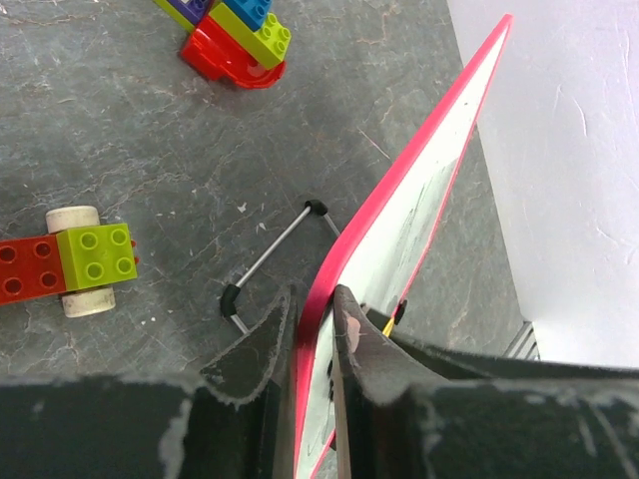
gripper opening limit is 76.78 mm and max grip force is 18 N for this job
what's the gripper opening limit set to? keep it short 76.78 mm
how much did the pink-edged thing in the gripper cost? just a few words can't tell from the photo
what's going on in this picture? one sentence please a dark gripper is holding a white, pink-edged flat object above a grey marbled surface, with some colourful toy blocks nearby.
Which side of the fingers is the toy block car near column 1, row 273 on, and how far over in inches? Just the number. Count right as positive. -6.1
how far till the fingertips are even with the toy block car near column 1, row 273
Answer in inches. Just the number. 1.6
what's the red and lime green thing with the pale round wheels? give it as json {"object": "toy block car"}
